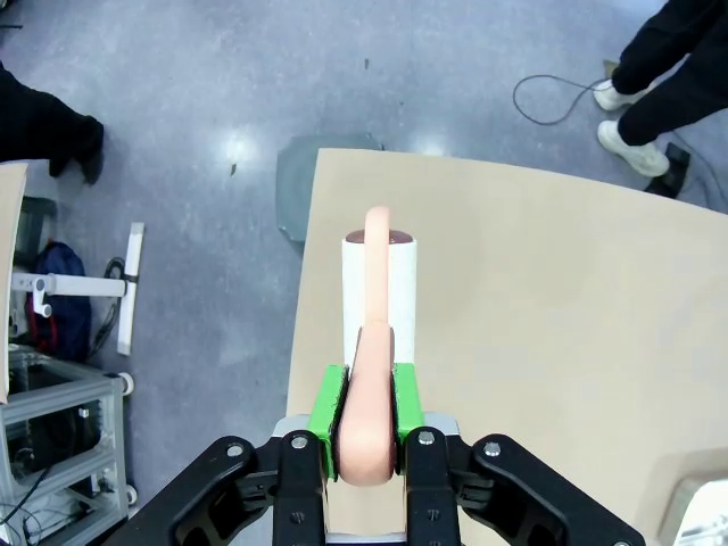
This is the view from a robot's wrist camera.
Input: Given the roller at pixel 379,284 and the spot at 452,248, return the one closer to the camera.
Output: the roller at pixel 379,284
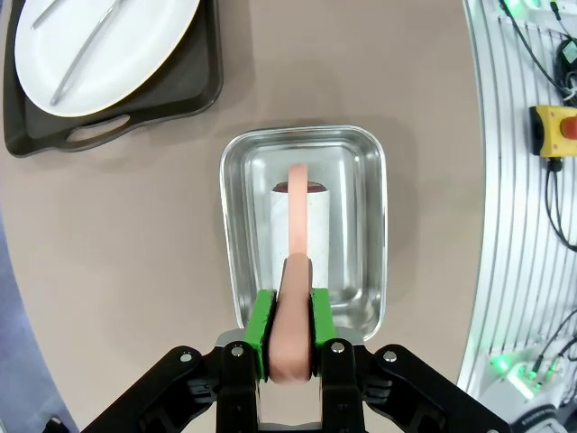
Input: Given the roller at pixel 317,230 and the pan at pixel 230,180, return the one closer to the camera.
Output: the roller
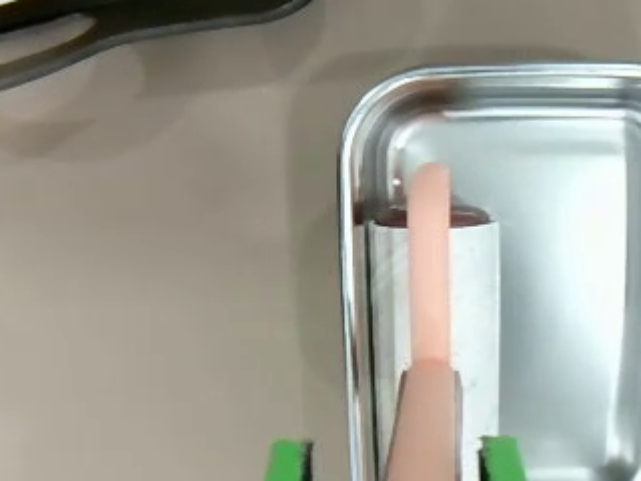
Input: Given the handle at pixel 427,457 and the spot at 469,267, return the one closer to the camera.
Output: the handle at pixel 427,457
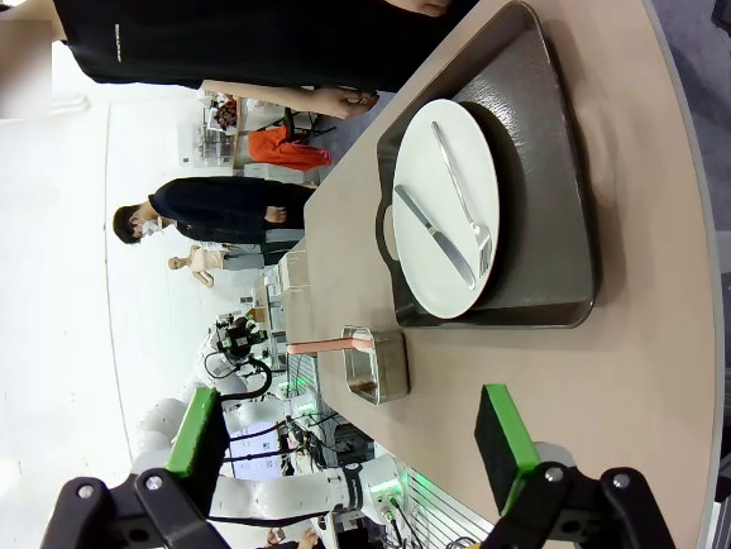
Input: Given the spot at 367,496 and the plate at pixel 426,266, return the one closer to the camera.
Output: the plate at pixel 426,266
